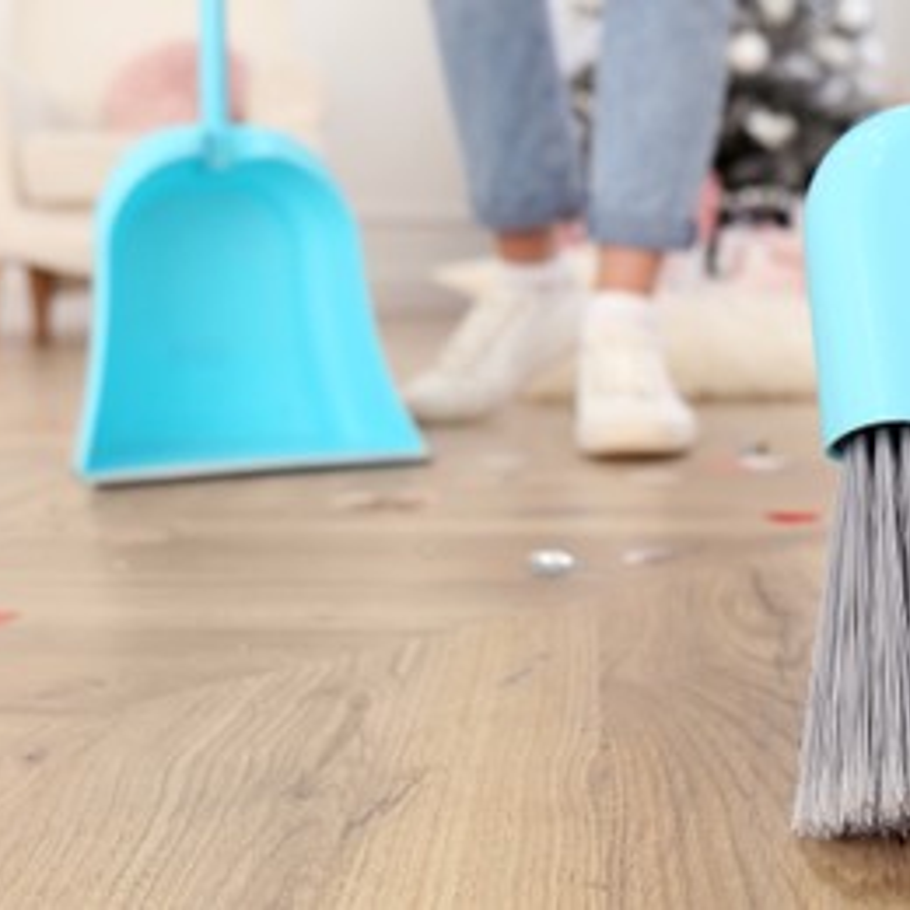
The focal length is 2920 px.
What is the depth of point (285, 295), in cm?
213.3
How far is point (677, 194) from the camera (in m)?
2.138
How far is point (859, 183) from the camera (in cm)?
123.3
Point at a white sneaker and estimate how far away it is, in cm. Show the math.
Location: (502, 344)
Endpoints: (421, 421), (572, 274)
Size in pixels = √((572 - 421)² + (421 - 274)²) = 211 px
Real size ≈ 17.3 cm
Distance from the camera = focal length · real size / size in pixels = 2920 · 17.3 / 211 = 239.4 cm
